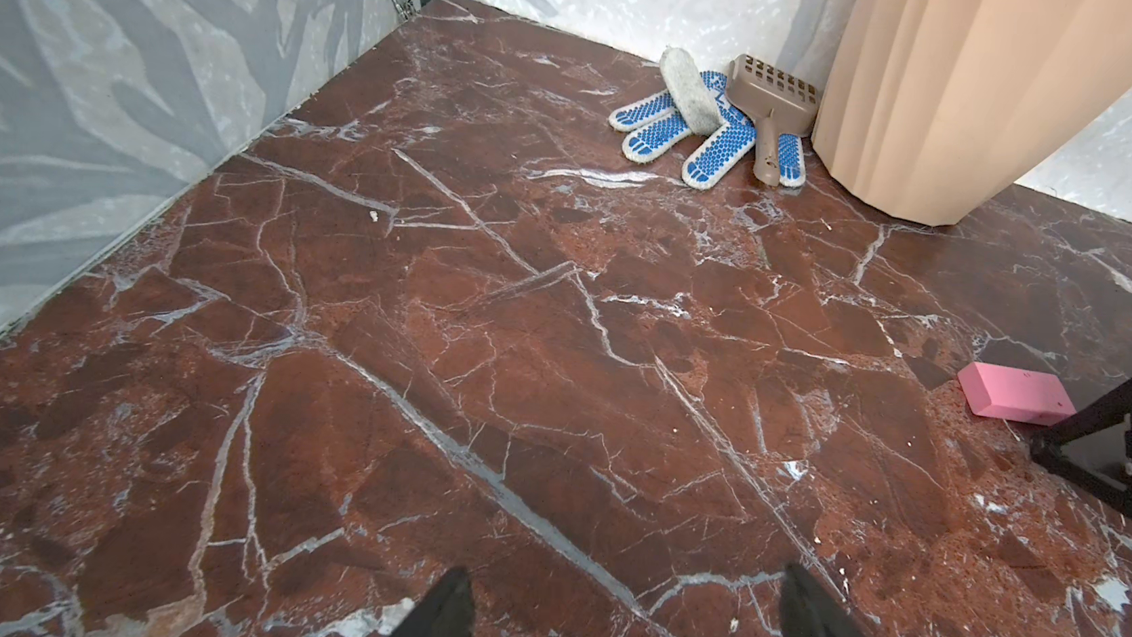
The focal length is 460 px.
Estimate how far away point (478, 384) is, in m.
0.23
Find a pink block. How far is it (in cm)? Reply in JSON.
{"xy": [1021, 395], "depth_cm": 27.9}
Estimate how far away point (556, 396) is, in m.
0.24
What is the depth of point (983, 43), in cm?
27.1
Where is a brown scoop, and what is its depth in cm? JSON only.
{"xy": [773, 96], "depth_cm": 40.2}
